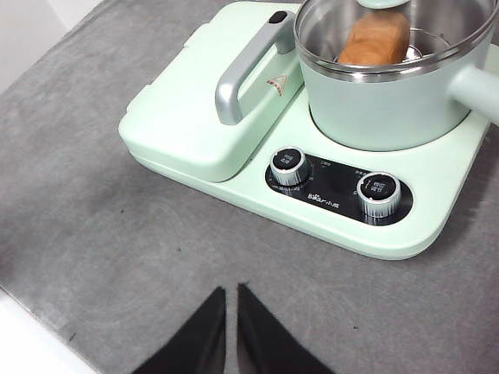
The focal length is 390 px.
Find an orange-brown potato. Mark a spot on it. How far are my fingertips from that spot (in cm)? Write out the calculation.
Where the fingertips would meet: pixel (232, 299), depth ≈ 12.3 cm
Orange-brown potato: pixel (372, 38), depth ≈ 31.9 cm
Ahead = object depth - fingertip depth = 31.9 - 12.3 = 19.6 cm
Right of the fingertips ≈ 11.5 cm
Down from the fingertips ≈ -16.6 cm
Straight-line distance = sqrt(ahead^2 + right^2 + down^2) = sqrt(19.6^2 + 11.5^2 + (-16.6)^2) = 28.1 cm
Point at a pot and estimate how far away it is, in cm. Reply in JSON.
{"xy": [395, 96], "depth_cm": 30.2}
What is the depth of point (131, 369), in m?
0.374
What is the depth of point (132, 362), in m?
0.378
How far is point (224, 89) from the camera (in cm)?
36.8
